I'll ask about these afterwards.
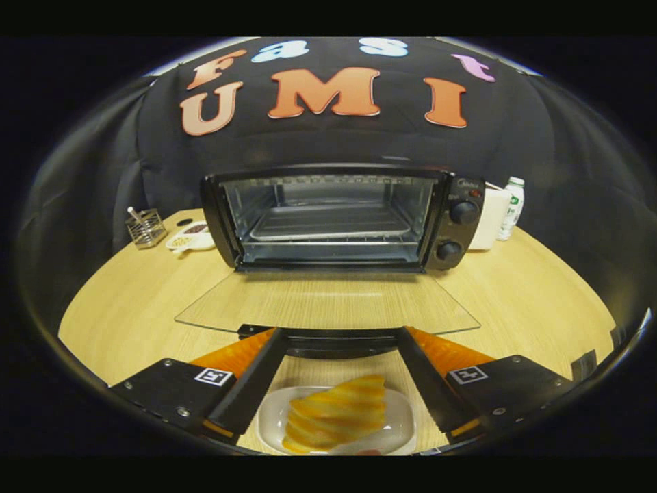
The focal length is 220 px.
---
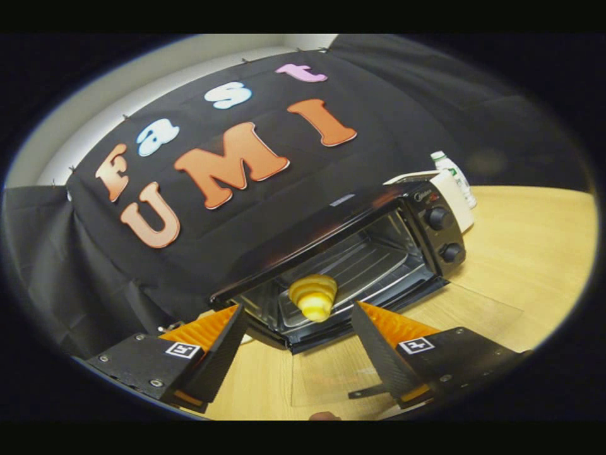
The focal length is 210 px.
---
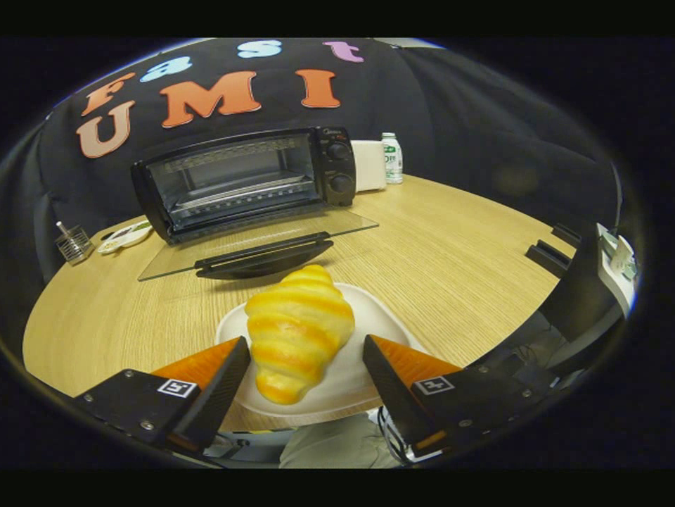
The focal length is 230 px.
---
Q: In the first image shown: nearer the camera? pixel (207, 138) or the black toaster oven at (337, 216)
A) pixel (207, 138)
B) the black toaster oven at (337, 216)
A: B)
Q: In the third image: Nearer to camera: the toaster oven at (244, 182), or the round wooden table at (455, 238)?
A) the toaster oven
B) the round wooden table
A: B)
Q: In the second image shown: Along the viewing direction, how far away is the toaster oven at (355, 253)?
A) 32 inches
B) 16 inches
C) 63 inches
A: B)
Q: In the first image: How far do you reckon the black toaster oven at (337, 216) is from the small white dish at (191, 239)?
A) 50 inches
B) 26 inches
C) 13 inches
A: C)
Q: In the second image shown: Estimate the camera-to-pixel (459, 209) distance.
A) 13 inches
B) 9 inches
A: A)
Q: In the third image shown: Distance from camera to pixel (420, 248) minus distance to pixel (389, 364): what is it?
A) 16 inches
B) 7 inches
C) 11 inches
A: B)
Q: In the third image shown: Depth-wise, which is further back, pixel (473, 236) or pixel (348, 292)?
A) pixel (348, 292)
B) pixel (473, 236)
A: B)
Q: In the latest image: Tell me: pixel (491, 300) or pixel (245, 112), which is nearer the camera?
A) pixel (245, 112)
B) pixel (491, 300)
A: B)
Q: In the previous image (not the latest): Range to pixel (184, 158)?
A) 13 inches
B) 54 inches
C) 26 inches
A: C)
